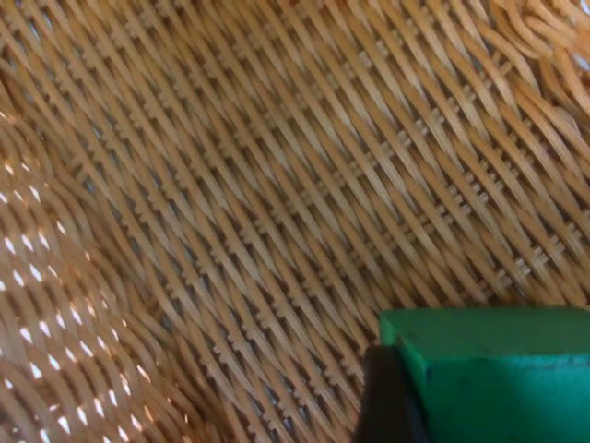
camera to the green cube at x=498, y=369 distance pls
(in metres) Just the number.
0.094
Guess how far the point at x=256, y=237 is from the lens. (in metres) Just the number.
0.165
Estimate how far from the lens the point at x=199, y=77 is. (in metres) Just the number.
0.171
distance from camera to the point at x=317, y=121? (in metres) Just the number.
0.167
how far away is the point at x=84, y=248 from the camera in this shot
(in metres) Just the number.
0.165
Distance of the point at x=134, y=419 from the lens? (in metres) Just the number.
0.145
Need depth of the point at x=78, y=151 from the camera. (in metres) Just the number.
0.173
